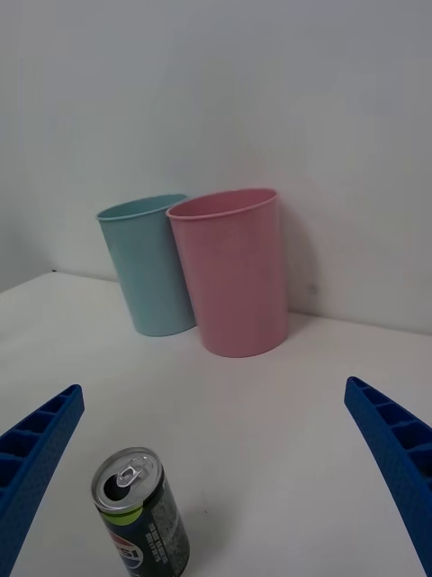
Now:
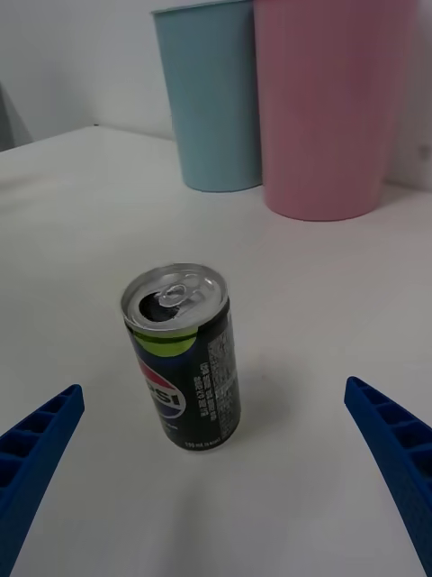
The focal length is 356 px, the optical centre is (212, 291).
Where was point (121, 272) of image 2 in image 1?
[87, 428]
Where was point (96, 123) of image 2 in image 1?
[54, 269]
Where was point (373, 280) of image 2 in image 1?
[285, 409]
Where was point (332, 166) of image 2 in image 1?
[244, 318]
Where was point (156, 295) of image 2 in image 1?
[114, 477]
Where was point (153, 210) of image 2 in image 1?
[109, 360]
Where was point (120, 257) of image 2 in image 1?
[84, 412]
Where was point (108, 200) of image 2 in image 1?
[69, 353]
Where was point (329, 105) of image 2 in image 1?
[232, 280]
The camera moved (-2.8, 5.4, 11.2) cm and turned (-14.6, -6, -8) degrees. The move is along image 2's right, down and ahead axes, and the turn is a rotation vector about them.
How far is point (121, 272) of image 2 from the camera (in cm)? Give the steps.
Match in image 1: (87, 428)
Lens distortion: small
Corrected for the turn = (87, 428) rotated by (14.6, 6, 8) degrees = (123, 315)
Parallax in y = 315 - 272 = 43 px
Pixels from centre = 315 - 291 = 24 px
Depth = (focal length · move down - pixels from centre · move ahead) / parallax = (356 · 5.4 - 24 · 11.2) / 43 = (1922.4 - 268.8) / 43 = 1653.6 / 43 = 38.5 cm
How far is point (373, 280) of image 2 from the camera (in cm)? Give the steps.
Match in image 1: (285, 409)
Lens distortion: small
Corrected for the turn = (285, 409) rotated by (14.6, 6, 8) degrees = (309, 327)
Parallax in x = 309 - 373 = -64 px
Pixels from centre = 309 - 212 = 97 px
Depth = (focal length · move right - pixels from centre · move ahead) / parallax = (356 · (-2.8) - 97 · 11.2) / (-64) = (-996.8 - 1086.4) / (-64) = -2083.2 / (-64) = 32.5 cm
